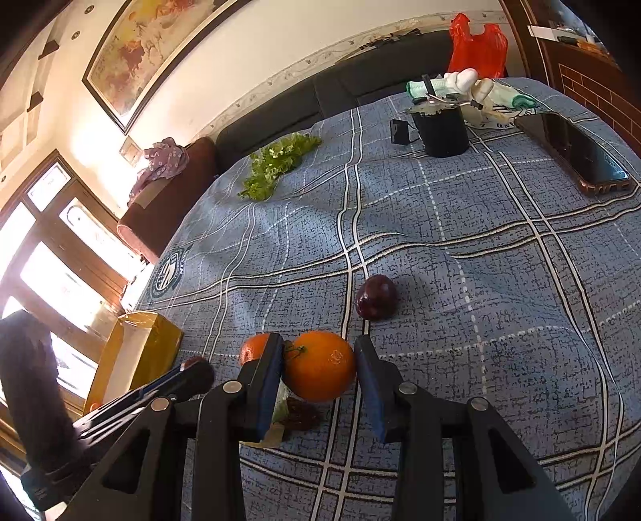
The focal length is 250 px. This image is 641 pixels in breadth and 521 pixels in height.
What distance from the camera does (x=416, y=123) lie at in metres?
0.203

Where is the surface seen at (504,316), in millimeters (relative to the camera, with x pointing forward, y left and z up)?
(94, -92, -19)

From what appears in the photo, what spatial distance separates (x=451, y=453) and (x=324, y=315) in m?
0.124

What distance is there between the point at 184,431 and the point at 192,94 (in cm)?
204.4

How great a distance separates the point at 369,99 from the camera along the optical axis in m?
1.005

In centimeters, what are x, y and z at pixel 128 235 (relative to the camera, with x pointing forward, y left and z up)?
(108.9, 107.3, 23.3)

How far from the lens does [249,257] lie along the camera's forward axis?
27.9 centimetres

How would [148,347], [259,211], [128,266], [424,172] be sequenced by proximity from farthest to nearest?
[128,266] > [259,211] > [148,347] > [424,172]

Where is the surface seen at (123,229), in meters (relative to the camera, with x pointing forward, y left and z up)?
(1.051, 1.089, 0.268)

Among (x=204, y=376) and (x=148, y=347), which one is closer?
(x=204, y=376)

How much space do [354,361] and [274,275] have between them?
5.78 inches

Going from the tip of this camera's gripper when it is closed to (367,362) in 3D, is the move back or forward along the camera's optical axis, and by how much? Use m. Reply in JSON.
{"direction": "back", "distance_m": 0.038}

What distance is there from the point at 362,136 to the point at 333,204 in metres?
0.176

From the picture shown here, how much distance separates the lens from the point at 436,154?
0.212 metres

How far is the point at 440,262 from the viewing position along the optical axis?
0.435ft

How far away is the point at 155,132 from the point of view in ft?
5.054

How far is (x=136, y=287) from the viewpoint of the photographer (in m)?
1.862

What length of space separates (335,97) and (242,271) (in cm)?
123.4

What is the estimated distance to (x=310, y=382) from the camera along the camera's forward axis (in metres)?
0.097

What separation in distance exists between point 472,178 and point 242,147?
1544 mm

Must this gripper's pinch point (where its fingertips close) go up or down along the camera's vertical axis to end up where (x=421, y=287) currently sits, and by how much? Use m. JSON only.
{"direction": "up", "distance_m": 0.030}

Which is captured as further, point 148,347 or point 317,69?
point 317,69

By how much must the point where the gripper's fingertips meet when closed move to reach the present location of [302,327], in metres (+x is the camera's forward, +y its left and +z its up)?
(0.048, 0.012, -0.001)

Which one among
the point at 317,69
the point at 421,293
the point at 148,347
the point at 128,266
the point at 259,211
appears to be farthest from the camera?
the point at 128,266

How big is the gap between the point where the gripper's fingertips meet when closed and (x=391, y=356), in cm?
4.3

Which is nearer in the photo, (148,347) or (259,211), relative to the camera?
(148,347)

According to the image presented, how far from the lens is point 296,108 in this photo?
1151 mm
